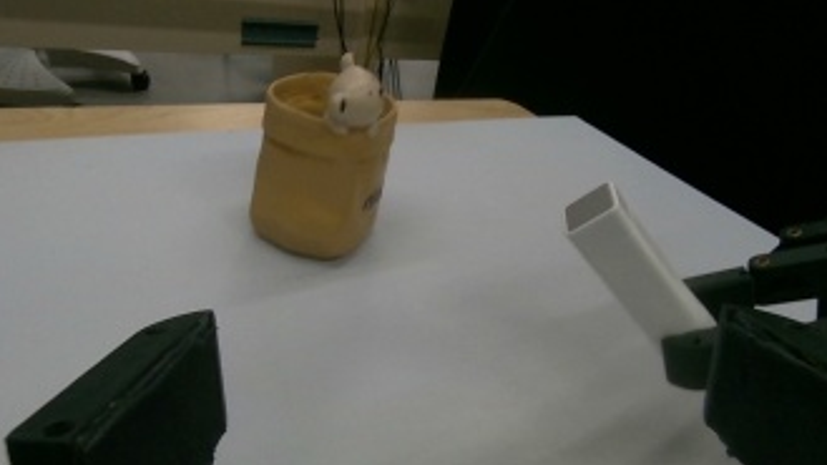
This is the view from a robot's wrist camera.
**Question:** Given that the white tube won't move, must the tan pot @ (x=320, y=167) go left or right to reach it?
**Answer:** right

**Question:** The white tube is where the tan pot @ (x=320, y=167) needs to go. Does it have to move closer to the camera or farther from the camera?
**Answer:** closer

